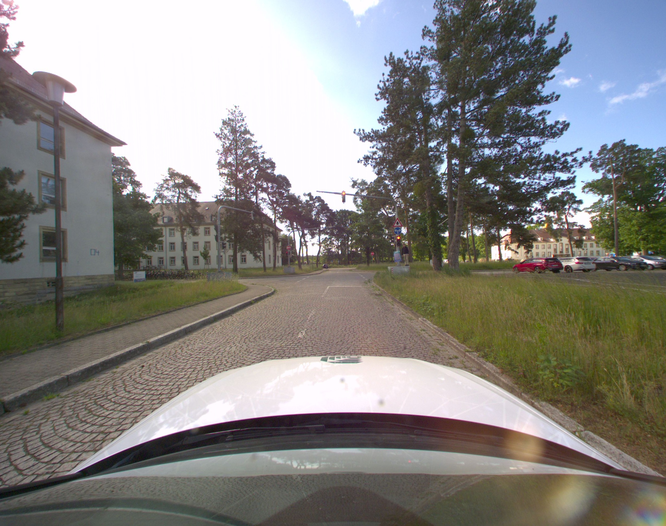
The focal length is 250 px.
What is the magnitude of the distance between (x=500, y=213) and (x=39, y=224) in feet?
103

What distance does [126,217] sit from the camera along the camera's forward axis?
98.4 feet

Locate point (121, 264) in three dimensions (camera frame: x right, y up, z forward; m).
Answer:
(-27.53, -0.38, 31.71)

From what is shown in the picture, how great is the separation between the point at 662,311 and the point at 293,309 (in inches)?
317

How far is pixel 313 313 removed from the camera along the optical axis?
7.57 meters

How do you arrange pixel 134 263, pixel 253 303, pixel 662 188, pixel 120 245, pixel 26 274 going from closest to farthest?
pixel 253 303
pixel 26 274
pixel 120 245
pixel 134 263
pixel 662 188

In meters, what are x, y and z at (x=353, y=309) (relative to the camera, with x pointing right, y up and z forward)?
(0.53, -1.56, 8.16)

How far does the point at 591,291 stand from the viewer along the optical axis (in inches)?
166

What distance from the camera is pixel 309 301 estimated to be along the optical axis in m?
10.1

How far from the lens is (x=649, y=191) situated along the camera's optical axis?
58858 mm

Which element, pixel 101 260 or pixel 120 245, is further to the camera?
pixel 120 245

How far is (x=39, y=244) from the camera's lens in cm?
1556

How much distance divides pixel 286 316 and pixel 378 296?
5690mm

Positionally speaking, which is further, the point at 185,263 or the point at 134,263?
the point at 185,263

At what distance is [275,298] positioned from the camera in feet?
38.6

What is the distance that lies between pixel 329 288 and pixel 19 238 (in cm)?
1359

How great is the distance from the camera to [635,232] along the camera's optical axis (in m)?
60.3

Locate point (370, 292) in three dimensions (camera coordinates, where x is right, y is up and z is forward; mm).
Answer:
(1727, -1622, 13203)

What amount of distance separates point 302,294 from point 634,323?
35.7 ft

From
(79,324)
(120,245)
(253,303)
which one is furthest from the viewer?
(120,245)

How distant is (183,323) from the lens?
21.7ft

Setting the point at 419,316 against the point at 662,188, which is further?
the point at 662,188

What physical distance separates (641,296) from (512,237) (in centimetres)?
4034
